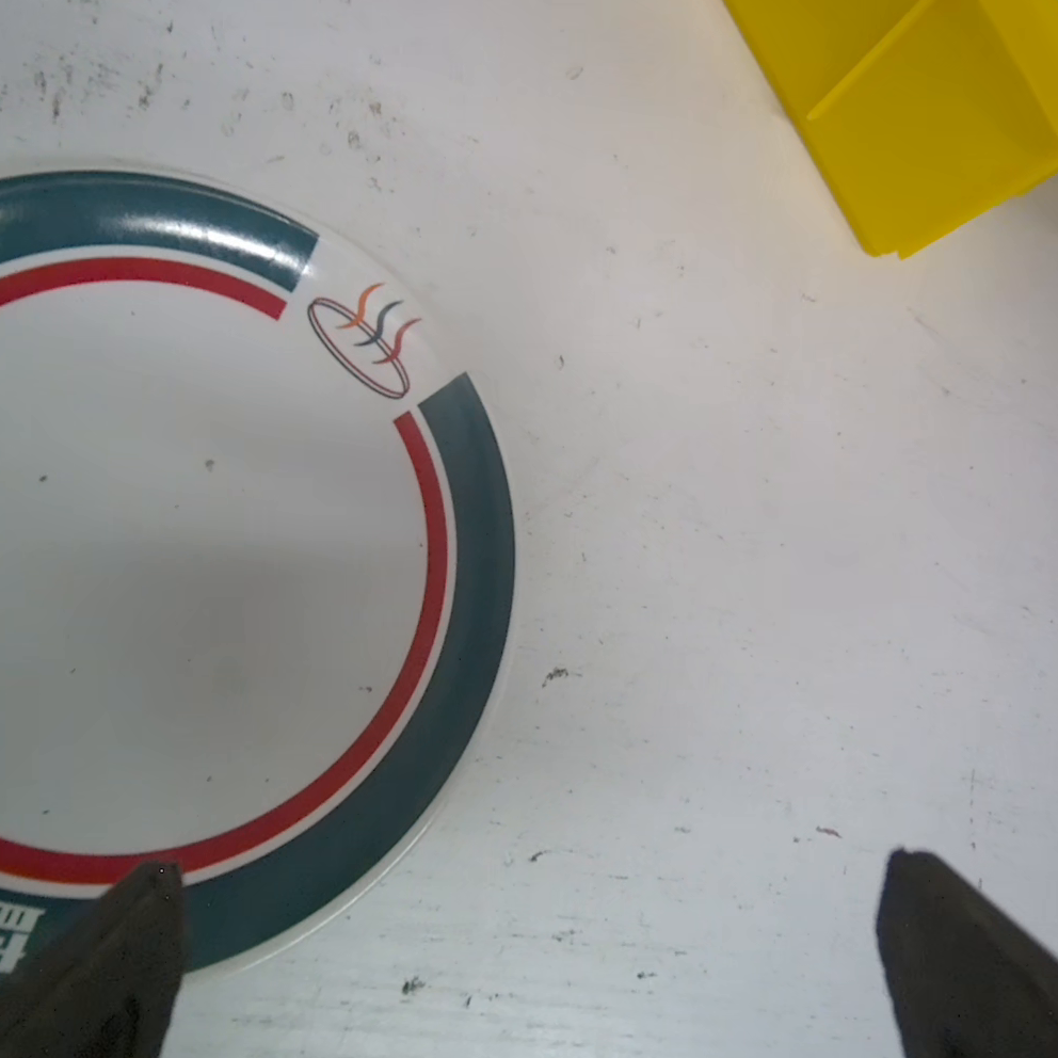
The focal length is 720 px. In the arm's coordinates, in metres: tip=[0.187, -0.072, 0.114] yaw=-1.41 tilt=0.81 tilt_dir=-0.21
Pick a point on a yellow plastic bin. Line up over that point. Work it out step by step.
Yellow plastic bin: pixel (931, 68)
Where the gripper would land: (397, 816)
Gap right in the image ≈ 0.165 m
Gap up in the image ≈ 0.223 m
Image right, in the arm's axes = (cos(yaw), sin(yaw)) = (cos(-1.41), sin(-1.41)) = (0.160, -0.987)
Image up, in the arm's axes = (-sin(yaw), cos(yaw)) = (0.987, 0.160)
Move = gap right × image right + gap up × image up = 0.165 × (0.160, -0.987) + 0.223 × (0.987, 0.160) = (0.247, -0.127) m
Goal = tip + move = (0.187, -0.072) + (0.247, -0.127) = (0.434, -0.199) m
Length of the move = √(0.247² + (-0.127)²) = 0.278 m
Lined up before moving (within 0.02 m)? 0.278 ≥ 0.02, so no
